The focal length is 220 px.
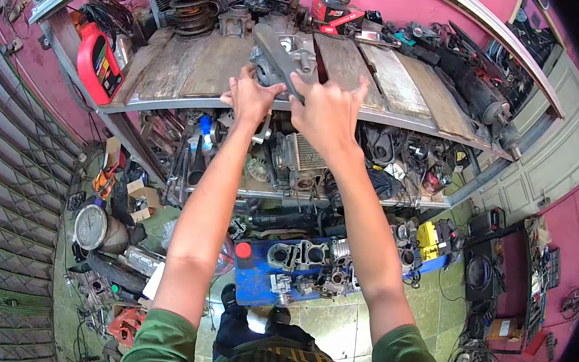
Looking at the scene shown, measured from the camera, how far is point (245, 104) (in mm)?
381

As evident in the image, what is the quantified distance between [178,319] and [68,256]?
1783 millimetres

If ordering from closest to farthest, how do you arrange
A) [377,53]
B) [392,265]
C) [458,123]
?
[392,265], [458,123], [377,53]

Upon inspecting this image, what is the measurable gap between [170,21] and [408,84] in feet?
2.826

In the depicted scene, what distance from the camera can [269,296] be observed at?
32.60 inches

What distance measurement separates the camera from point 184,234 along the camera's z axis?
11.45 inches

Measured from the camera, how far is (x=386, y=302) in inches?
10.95

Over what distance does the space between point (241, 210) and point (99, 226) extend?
0.940 meters

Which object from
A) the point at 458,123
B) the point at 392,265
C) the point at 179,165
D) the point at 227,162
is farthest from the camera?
the point at 179,165

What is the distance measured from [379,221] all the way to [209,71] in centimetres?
51.9

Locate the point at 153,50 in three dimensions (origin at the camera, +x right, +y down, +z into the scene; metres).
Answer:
(-0.431, -0.445, 0.548)

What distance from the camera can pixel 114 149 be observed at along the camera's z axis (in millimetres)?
1363

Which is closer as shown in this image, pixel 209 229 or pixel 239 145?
pixel 209 229

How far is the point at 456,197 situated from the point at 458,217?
865 millimetres

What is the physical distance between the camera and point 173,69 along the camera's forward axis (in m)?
0.516

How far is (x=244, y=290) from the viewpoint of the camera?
0.830m

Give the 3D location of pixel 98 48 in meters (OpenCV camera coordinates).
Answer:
(-0.438, -0.330, 0.312)

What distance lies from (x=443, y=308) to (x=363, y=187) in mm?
1773

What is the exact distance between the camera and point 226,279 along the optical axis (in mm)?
1275

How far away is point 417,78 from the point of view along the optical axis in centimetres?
64.4

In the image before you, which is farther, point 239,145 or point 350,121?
point 239,145

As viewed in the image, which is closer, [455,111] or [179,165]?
[455,111]

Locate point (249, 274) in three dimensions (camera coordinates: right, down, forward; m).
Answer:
(-0.160, 0.385, 0.857)
